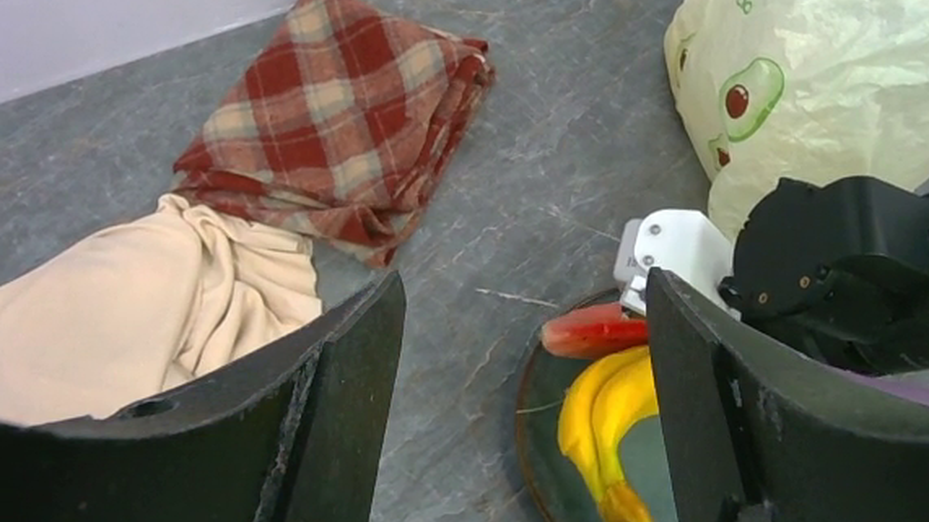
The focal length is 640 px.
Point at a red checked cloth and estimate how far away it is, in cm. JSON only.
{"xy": [334, 139], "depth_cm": 56.5}
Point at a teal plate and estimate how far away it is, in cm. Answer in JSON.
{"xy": [555, 483], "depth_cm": 43.7}
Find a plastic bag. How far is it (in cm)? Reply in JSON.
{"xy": [854, 25], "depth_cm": 36.8}
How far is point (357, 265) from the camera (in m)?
0.529
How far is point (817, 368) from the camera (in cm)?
9.4
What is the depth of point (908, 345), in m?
0.272
